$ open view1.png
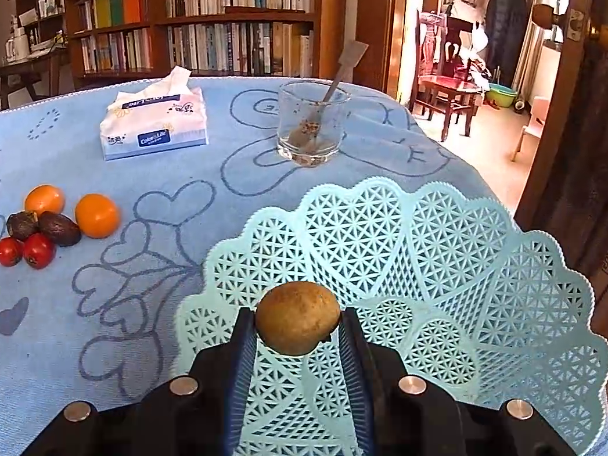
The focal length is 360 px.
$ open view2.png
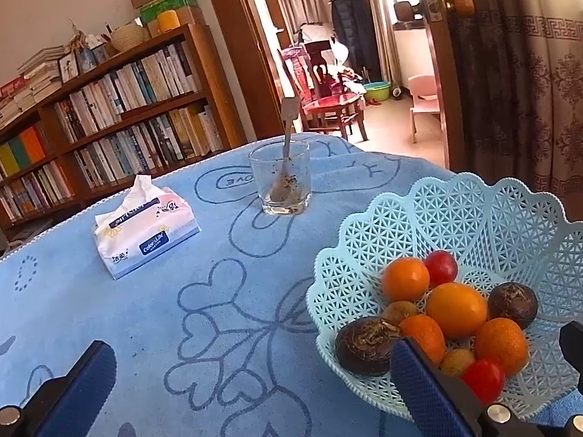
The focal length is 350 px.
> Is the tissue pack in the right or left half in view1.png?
left
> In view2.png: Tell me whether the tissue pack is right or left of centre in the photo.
left
